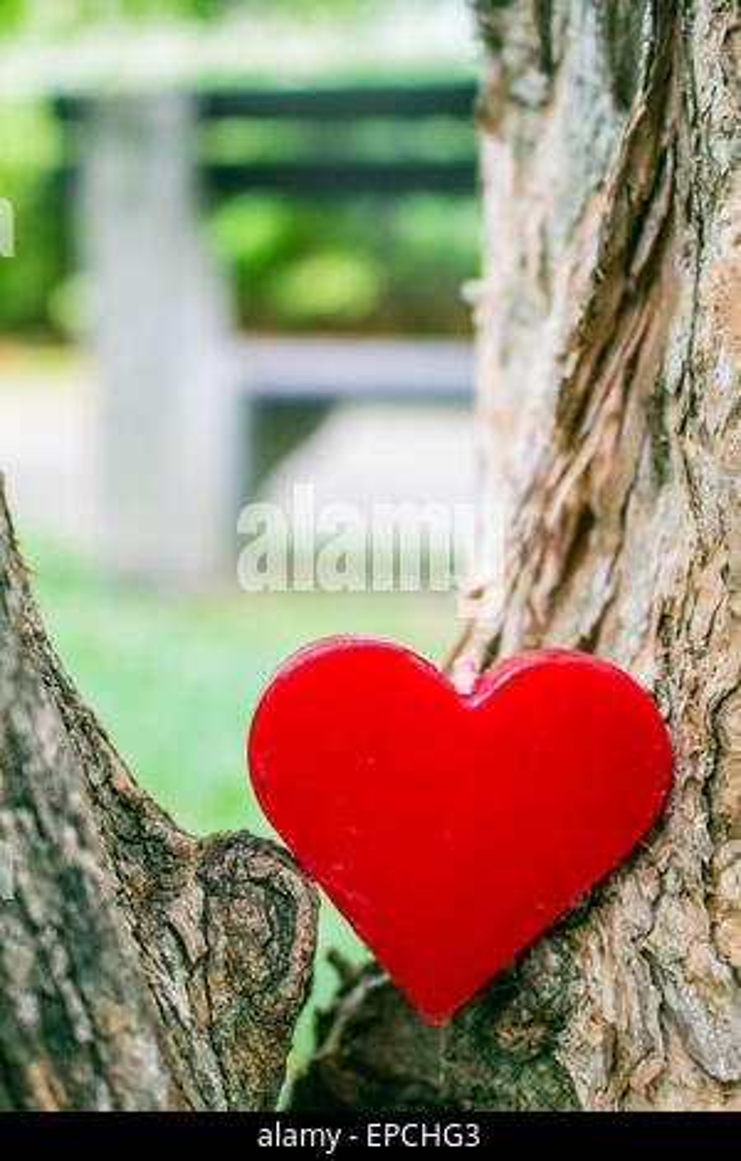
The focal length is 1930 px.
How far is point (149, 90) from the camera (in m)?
3.18
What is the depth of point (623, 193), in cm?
167.3
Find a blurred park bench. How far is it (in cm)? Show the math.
Location: (184, 310)
Edge pixels: (164, 581), (277, 92)
Size in the image = √((277 - 164)² + (581 - 92)²) = 502 px
Actual size ≈ 85.0 cm
Distance from the camera = focal length × actual size / size in the image = 1930 × 85.0 / 502 = 326.8 cm
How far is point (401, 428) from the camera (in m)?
4.25
